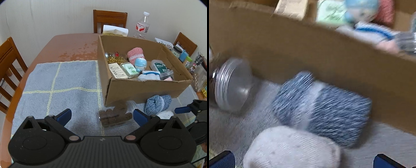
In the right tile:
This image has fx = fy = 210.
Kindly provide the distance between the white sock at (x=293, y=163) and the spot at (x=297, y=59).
8.3cm or so.
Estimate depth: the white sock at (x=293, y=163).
The camera is 15.2cm from the white sock at (x=293, y=163).
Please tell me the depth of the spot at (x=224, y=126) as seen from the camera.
I'd estimate 21.0cm.
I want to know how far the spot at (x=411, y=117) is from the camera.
About 17.6cm.
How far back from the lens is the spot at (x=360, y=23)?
About 26.0cm.
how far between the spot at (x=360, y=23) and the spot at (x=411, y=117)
~13.8cm
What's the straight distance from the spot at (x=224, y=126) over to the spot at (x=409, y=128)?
Just about 19.0cm.
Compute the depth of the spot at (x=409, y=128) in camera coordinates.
Looks like 19.6cm.
